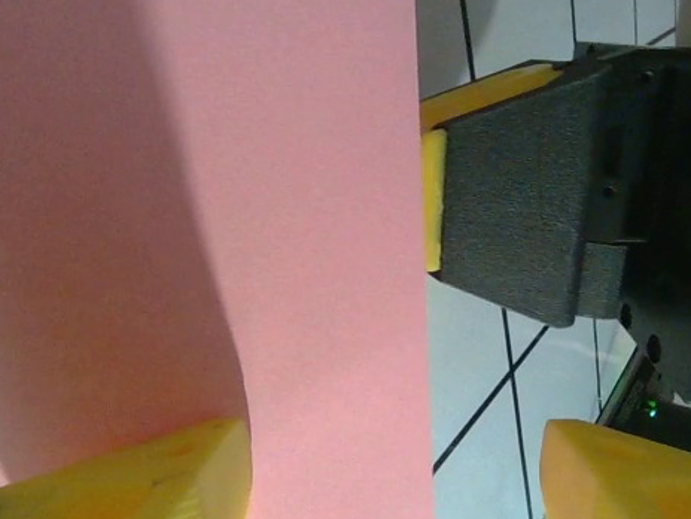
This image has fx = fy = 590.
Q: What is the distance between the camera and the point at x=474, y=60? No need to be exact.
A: The camera is 0.21 m from the point at x=474, y=60.
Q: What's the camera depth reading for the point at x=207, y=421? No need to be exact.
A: It's roughly 0.10 m from the lens.
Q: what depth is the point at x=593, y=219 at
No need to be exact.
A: It's about 0.13 m away.
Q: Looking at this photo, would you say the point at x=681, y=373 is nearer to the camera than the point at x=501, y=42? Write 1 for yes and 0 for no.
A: 1
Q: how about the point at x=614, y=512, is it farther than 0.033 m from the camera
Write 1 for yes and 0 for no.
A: 1
